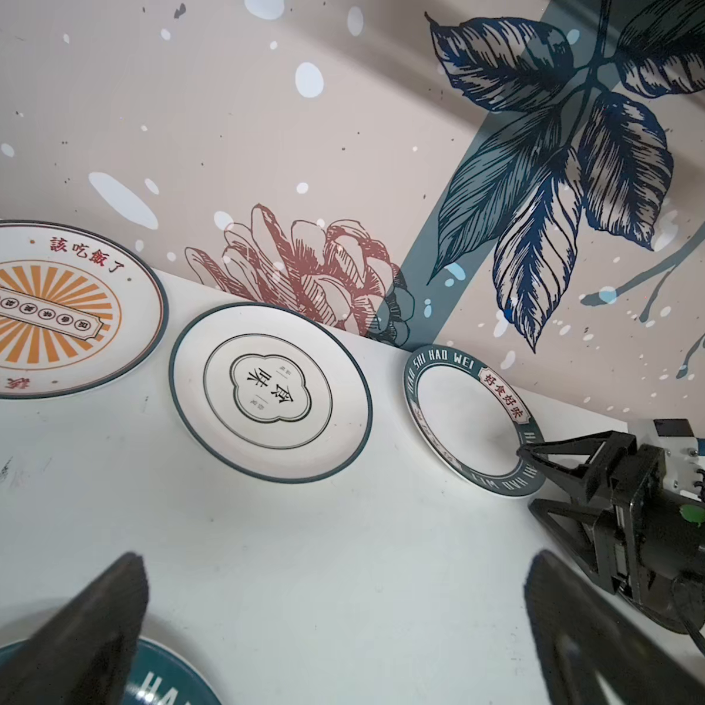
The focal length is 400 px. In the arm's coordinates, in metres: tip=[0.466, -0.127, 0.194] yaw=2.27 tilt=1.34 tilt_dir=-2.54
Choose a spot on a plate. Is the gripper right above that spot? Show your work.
Plate: at (13, 309)
Where the gripper would land: below the picture
Gap right in the picture ~ -0.187 m
Gap up in the picture ~ 0.208 m
Picture right, in the arm's axes = (cos(yaw), sin(yaw)) = (cos(2.27), sin(2.27)) = (-0.644, 0.765)
Picture up, in the arm's axes = (-sin(yaw), cos(yaw)) = (-0.765, -0.644)
Move = gap right * picture right + gap up * picture up = -0.187 * (-0.644, 0.765) + 0.208 * (-0.765, -0.644) = (-0.039, -0.277) m
New position = tip + move = (0.466, -0.127) + (-0.039, -0.277) = (0.427, -0.404) m
Distance to move = sqrt((-0.039)**2 + (-0.277)**2) = 0.280 m
Lined up (within 0.02 m)? 0.280 >= 0.02, so no
